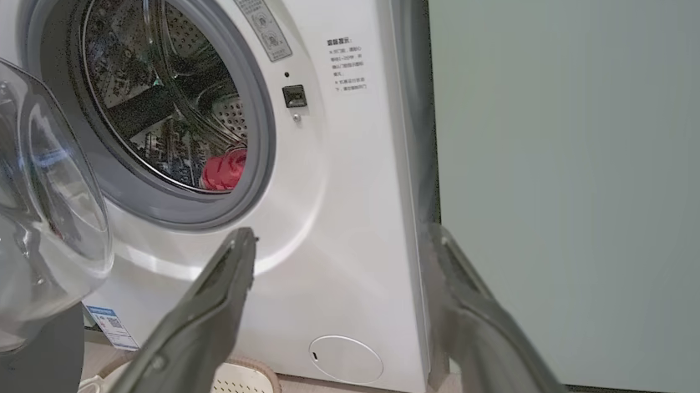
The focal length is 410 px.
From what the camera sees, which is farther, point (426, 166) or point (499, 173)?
point (426, 166)

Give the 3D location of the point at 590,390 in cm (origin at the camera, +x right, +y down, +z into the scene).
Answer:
(31.7, 25.6, 55.5)

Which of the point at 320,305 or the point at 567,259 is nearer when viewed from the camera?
the point at 567,259

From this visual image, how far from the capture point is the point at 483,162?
0.390 m

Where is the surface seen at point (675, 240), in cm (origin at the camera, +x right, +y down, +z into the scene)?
(31.0, 4.2, 39.4)

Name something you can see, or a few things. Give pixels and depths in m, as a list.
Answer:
- clothes [225,168]: 0.617 m

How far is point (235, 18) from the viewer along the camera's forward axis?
1.229 feet

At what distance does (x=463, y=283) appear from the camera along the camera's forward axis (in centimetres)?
8.7

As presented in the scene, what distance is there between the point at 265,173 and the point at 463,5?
0.277 m

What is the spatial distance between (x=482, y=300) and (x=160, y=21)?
31.67 inches

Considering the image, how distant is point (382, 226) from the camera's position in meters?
0.451

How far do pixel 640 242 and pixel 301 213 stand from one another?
13.88 inches

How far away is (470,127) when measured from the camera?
1.225 feet

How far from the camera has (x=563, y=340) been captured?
496 millimetres

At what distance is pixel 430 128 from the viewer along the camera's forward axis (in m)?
0.416

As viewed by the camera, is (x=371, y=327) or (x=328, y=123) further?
(x=371, y=327)

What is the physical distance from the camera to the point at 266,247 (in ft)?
1.777

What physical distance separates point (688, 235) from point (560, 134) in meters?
0.164
